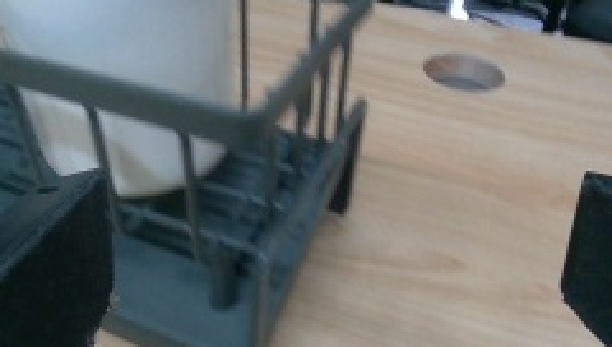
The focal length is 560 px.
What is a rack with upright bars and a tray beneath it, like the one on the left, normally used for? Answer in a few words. Drying dishes
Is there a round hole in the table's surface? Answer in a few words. Yes, near the top right.
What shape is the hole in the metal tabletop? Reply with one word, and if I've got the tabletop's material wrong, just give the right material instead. Wood
whats closer to the camera point (355,261) or the cup at (105,11) The cup at (105,11)
